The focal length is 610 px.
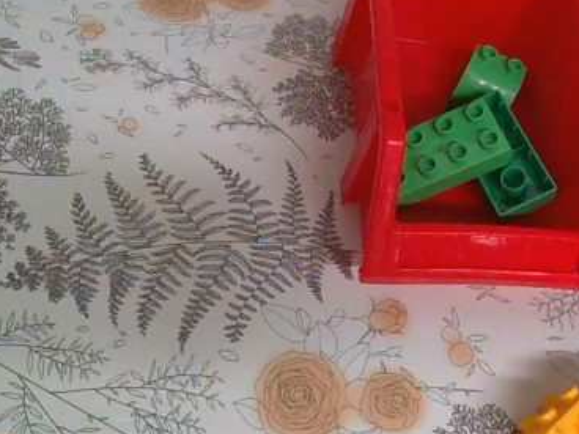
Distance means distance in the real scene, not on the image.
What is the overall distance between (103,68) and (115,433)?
188 millimetres

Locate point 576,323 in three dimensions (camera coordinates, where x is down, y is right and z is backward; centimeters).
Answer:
(5.4, 14.7, -30.4)

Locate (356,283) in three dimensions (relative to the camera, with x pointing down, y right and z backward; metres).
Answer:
(0.033, 0.033, -0.296)

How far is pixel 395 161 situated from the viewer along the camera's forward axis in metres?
0.244

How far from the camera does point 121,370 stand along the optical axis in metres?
0.261

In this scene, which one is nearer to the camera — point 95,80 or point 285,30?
point 95,80

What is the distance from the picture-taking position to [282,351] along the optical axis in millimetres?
275

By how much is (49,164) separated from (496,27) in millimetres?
259

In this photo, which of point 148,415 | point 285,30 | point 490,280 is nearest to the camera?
point 148,415

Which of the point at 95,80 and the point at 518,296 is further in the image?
the point at 95,80

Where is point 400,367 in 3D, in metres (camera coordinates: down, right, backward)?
(0.070, 0.052, -0.279)

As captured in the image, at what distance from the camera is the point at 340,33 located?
34.0 centimetres

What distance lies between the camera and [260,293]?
0.939 feet

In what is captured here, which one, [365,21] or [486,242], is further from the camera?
[365,21]

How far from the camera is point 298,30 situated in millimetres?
367

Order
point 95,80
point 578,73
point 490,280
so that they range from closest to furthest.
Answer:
point 490,280 → point 578,73 → point 95,80

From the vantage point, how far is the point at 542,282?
0.913 feet

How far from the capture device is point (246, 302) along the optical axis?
0.283 m

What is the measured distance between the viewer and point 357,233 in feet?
1.012

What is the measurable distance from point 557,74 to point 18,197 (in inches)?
10.85

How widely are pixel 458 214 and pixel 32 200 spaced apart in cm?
21.0

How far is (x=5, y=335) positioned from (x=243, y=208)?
0.119 meters

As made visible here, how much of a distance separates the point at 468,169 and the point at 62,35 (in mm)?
226
